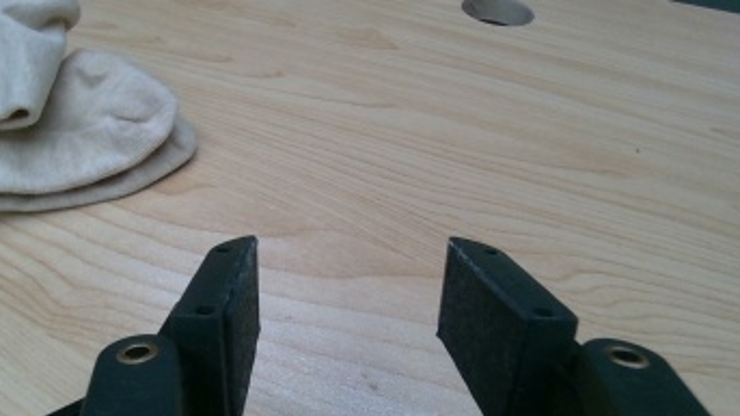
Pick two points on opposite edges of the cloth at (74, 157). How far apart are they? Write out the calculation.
Actual size ≈ 7.6 cm
Opposite edges: (19, 211), (157, 80)
Apparent size = √((157 − 19)² + (211 − 80)²) = 190 px
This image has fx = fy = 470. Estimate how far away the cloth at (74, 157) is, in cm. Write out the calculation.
Distance = focal length × actual size ÷ apparent size = 470 × 7.6 ÷ 190 = 18.8 cm
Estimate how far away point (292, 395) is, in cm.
13.9
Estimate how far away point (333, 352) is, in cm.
14.8
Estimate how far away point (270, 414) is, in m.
0.135
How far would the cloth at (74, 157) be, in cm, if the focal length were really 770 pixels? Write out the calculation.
Distance = focal length × actual size ÷ apparent size = 770 × 7.6 ÷ 190 = 30.8 cm
